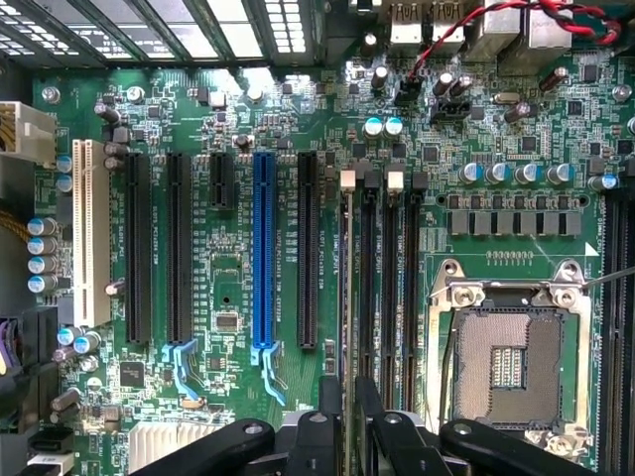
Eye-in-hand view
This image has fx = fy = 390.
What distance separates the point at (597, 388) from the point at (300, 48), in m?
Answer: Approximately 0.210 m
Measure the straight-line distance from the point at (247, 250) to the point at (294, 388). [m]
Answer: Approximately 0.071 m
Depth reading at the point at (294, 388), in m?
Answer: Approximately 0.190 m
